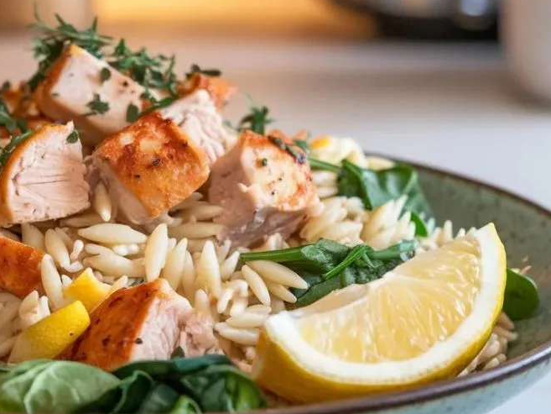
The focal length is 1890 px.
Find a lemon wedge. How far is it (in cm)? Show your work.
Pixel: (388, 326)
Opposite edges: (257, 382), (503, 277)
Apparent size = √((503 - 257)² + (382 - 277)²) = 267 px
True size ≈ 7.2 cm
Distance from the camera = focal length × true size / apparent size = 1890 × 7.2 / 267 = 51.0 cm
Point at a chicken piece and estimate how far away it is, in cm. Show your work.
Pixel: (142, 327)
Opposite edges: (61, 353), (210, 319)
Apparent size = √((210 - 61)² + (353 - 319)²) = 153 px
True size ≈ 4.1 cm
Distance from the camera = focal length × true size / apparent size = 1890 × 4.1 / 153 = 50.6 cm
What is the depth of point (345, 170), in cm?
62.9
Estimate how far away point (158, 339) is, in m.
0.509
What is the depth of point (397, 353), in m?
0.506
